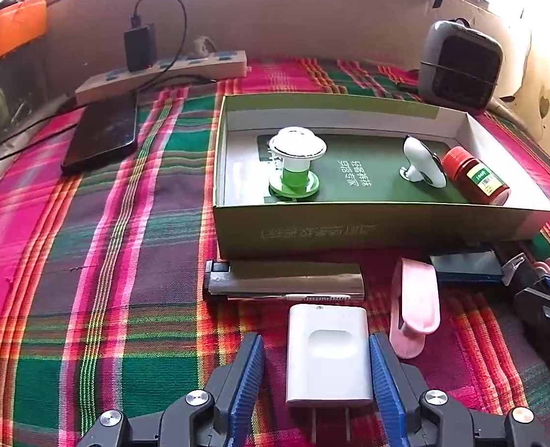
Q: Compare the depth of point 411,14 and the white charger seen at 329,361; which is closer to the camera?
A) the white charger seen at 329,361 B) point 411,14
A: A
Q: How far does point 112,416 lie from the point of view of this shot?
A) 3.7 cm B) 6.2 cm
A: B
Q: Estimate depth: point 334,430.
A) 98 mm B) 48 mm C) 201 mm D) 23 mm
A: A
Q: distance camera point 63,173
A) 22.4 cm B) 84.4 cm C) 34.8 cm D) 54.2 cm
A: A
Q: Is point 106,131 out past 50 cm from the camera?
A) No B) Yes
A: A
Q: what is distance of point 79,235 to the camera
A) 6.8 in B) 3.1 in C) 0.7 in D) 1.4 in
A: A
